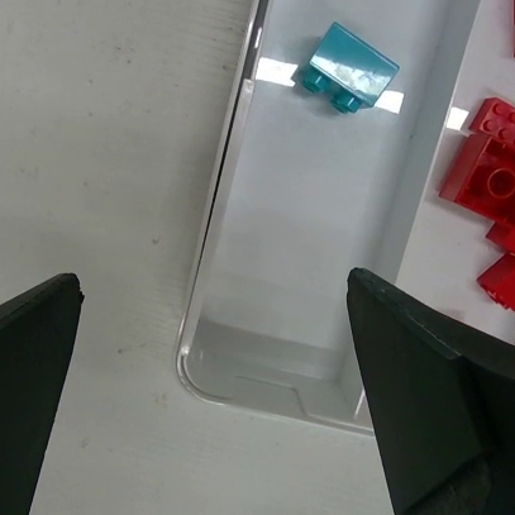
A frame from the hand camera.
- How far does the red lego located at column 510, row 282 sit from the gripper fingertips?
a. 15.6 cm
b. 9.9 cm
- a
